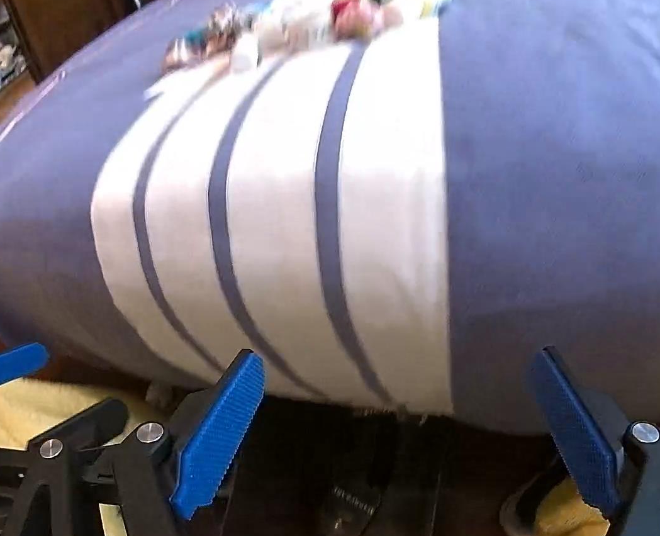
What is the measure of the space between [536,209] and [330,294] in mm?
88

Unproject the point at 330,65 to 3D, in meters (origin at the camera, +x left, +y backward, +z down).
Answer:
(0.003, -0.196, -0.112)

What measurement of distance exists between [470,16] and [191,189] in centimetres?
22.4

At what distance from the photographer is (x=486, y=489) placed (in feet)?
1.484

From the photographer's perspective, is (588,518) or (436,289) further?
(588,518)

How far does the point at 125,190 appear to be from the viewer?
0.620 feet

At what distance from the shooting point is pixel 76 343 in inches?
11.41

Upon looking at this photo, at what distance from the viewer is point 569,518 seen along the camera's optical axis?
26.0 cm

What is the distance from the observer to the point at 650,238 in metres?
0.112

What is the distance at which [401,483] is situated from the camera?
463mm

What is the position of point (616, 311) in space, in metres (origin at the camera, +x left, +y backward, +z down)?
(-0.111, -0.121, 0.018)

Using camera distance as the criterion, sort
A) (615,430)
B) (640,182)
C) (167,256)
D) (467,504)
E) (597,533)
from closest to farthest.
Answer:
(615,430), (640,182), (167,256), (597,533), (467,504)

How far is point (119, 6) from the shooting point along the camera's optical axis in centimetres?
121.4

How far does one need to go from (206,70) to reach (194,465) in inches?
10.72

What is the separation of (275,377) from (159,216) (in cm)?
11.5

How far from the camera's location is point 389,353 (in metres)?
0.171

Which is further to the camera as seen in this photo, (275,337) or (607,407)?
(275,337)

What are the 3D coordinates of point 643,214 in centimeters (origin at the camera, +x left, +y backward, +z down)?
(-12.1, -11.4, -2.1)

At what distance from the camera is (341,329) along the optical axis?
16.9 cm

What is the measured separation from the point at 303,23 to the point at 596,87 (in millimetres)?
181

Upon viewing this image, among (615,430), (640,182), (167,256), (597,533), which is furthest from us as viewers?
(597,533)

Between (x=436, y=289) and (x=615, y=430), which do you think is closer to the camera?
(x=615, y=430)

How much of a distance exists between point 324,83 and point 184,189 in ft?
0.284
